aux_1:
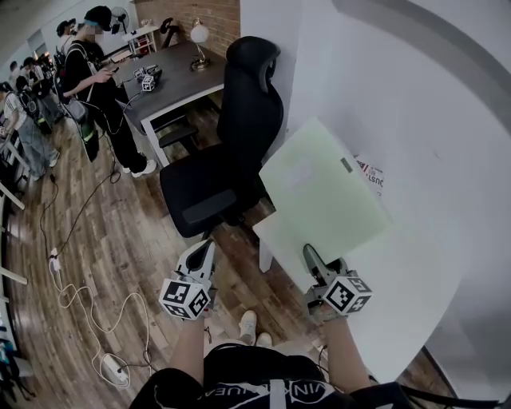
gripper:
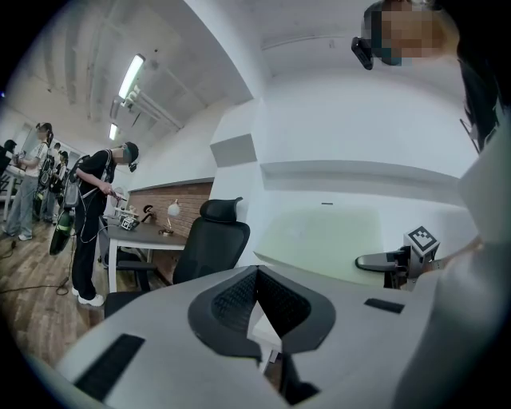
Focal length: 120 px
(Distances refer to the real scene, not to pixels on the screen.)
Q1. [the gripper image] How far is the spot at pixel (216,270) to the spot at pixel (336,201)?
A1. around 83.3 cm

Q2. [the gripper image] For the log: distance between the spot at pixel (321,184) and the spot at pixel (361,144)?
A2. around 39.3 cm

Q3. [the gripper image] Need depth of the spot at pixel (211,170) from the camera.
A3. around 117.2 cm

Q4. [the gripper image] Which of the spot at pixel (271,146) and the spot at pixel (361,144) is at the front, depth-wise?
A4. the spot at pixel (361,144)

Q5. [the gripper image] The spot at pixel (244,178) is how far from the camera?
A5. around 86.5 cm

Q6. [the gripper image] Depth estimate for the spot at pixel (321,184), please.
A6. around 78.4 cm

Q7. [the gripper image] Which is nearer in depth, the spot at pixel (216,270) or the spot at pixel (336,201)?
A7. the spot at pixel (216,270)

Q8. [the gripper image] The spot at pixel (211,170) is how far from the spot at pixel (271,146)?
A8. around 66.4 cm

